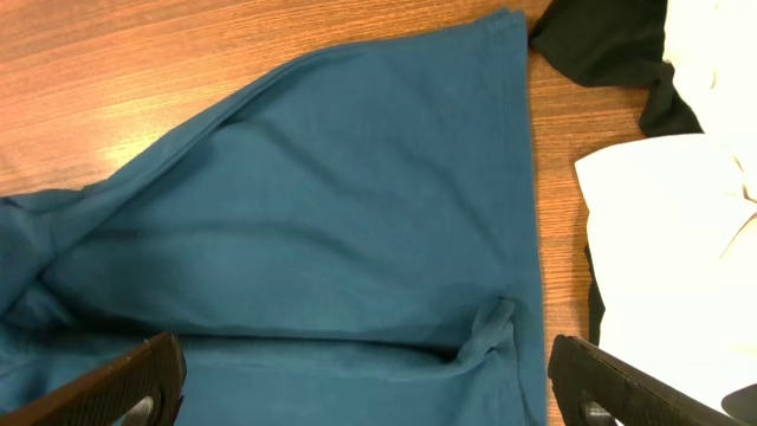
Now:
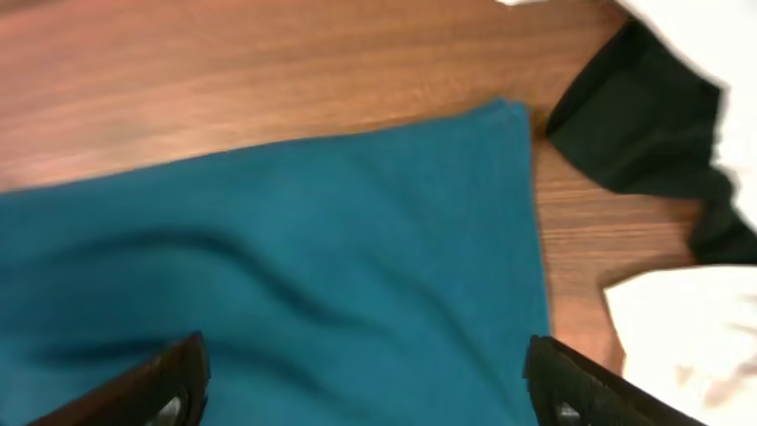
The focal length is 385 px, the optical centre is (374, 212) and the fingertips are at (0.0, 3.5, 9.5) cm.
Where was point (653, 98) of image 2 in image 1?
[617, 6]
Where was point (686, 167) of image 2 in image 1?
[640, 62]
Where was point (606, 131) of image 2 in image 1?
[578, 35]
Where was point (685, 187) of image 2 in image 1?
[639, 79]
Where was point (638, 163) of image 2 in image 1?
[602, 61]
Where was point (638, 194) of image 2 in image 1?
[601, 87]
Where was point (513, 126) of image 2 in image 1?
[514, 31]
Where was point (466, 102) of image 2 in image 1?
[470, 15]
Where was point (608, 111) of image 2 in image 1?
[581, 19]
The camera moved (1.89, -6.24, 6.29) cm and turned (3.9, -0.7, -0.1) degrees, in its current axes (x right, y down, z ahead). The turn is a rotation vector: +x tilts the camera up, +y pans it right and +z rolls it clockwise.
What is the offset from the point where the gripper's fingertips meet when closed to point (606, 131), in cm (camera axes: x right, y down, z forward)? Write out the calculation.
Match in image 1: (578, 35)
Lens distortion: small
Corrected for the turn = (578, 35) rotated by (-3.9, 0.7, 0.1) degrees = (578, 65)
Shift in y = 65 - 131 = -66 px
Pixels from centre = 65 - 212 = -147 px
Depth = (focal length * move down - pixels from centre * move ahead) / shift = (385 * (-6.24) - (-147) * 6.29) / (-66) = (-2402.4 - (-924.63)) / (-66) = -1477.77 / (-66) = 22.4 cm
Right of the camera = (x - centre x) * depth / focal length = (606 - 374) * 22.4 / 385 = 13.5 cm
Down from the camera = (y - centre y) * depth / focal length = (131 - 212) * 22.4 / 385 = -4.7 cm
From the fingertips = (right, down, depth) - fingertips = (13.5, -4.7, 22.4) - (0.0, 3.5, 9.5) = (13.5, -8.2, 12.9) cm
Would closing now pinch that exact spot? no
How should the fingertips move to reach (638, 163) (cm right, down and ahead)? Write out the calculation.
Match in image 1: (602, 61)
Lens distortion: small
Corrected for the turn = (602, 61) rotated by (-3.9, 0.7, 0.1) degrees = (603, 90)
Shift in y = 90 - 163 = -73 px
Pixels from centre = 90 - 212 = -122 px
Depth = (focal length * move down - pixels from centre * move ahead) / shift = (385 * (-6.24) - (-122) * 6.29) / (-73) = (-2402.4 - (-767.38)) / (-73) = -1635.02 / (-73) = 22.4 cm
Right of the camera ≈ 15.6 cm
Down from the camera ≈ -2.8 cm
From the fingertips = (right, down, depth) - fingertips = (15.6, -2.8, 22.4) - (0.0, 3.5, 9.5) = (15.6, -6.3, 12.9) cm
Would closing now pinch that exact spot? no
